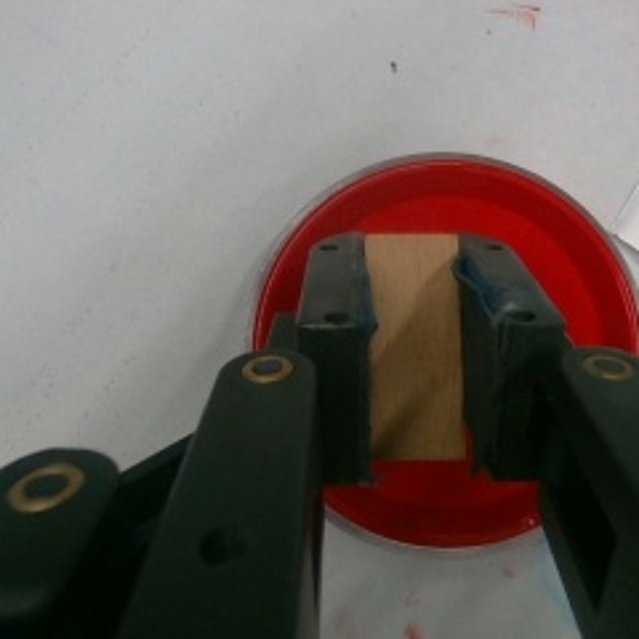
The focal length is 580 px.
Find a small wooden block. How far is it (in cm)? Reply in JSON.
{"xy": [416, 342], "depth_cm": 9.9}
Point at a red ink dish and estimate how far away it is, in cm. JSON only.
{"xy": [555, 240], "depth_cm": 11.6}
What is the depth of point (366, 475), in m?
0.085
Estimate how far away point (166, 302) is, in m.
0.130
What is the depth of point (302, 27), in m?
0.138
